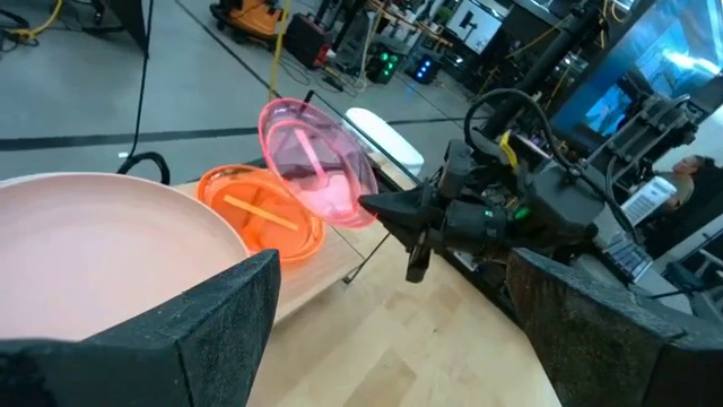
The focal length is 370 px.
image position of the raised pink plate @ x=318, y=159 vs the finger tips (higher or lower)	Higher.
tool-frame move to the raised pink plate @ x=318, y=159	Left: 2.4 inches, down: 1.2 inches and forward: 11.2 inches.
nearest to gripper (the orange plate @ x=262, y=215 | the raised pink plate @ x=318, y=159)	The raised pink plate.
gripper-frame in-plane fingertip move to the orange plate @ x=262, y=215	Left: 5.3 inches and down: 4.1 inches.
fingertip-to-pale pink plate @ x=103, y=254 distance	10.6 inches.
